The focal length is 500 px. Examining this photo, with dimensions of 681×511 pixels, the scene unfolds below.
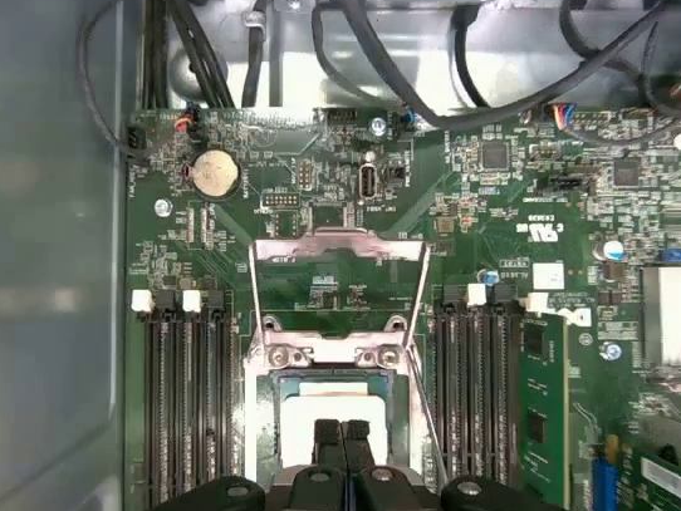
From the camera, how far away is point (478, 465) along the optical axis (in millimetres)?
204

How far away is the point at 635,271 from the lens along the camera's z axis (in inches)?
8.29

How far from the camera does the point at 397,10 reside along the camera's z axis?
22.5 centimetres

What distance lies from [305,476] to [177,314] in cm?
10.3

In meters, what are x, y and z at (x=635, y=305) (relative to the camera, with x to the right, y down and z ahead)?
(0.121, 0.021, 0.210)

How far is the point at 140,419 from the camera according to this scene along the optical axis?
198 mm

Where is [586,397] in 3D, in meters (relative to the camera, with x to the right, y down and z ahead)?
(0.100, 0.058, 0.208)

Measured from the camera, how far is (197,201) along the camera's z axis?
8.00 inches

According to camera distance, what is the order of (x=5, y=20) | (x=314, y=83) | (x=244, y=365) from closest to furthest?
(x=5, y=20) < (x=244, y=365) < (x=314, y=83)

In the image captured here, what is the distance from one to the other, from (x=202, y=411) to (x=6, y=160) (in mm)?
117

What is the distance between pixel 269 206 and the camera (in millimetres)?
205

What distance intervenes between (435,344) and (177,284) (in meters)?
0.108

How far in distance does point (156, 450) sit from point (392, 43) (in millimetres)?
202

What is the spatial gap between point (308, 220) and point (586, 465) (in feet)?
0.494

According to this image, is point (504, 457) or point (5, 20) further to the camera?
point (504, 457)

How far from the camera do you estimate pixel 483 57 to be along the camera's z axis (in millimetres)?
224

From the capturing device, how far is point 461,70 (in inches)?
8.73

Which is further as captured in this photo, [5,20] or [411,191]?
[411,191]

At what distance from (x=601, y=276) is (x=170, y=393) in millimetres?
182

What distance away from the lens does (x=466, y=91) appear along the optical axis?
222 millimetres

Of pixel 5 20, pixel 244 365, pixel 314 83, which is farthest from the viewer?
pixel 314 83

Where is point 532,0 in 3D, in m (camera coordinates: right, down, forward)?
(0.087, -0.116, 0.227)

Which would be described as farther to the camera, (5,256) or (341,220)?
(341,220)
